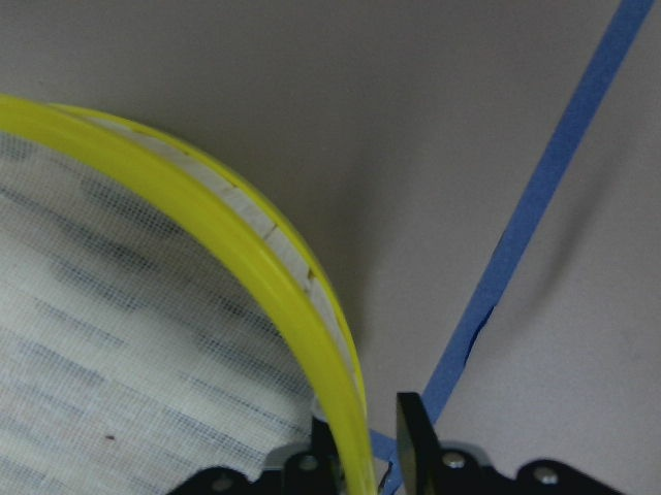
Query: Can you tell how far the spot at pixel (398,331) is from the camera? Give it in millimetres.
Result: 174 mm
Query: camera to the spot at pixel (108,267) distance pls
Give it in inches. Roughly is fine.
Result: 6 in
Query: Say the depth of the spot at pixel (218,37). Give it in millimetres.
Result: 157 mm
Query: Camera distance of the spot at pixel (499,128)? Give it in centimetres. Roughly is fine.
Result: 16 cm
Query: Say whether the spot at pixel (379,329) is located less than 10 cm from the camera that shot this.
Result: No
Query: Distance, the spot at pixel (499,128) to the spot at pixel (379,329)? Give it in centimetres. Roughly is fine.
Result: 8 cm
